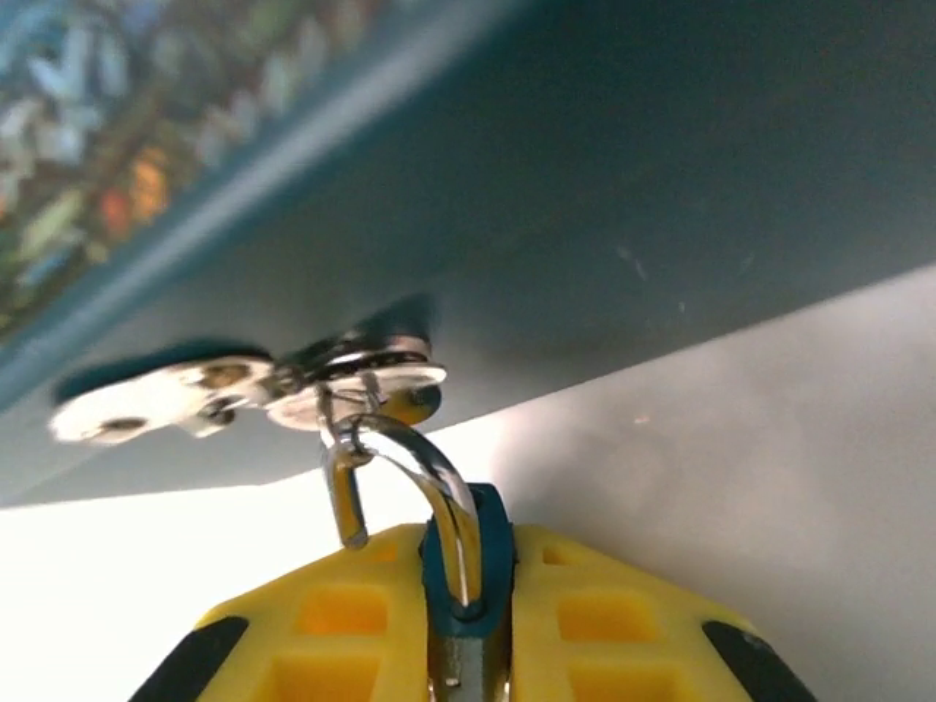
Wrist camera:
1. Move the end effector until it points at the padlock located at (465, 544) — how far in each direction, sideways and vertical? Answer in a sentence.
Lining the jaws up with the padlock located at (465, 544) requires a translation of 0.001 m to the left and 0.023 m up.
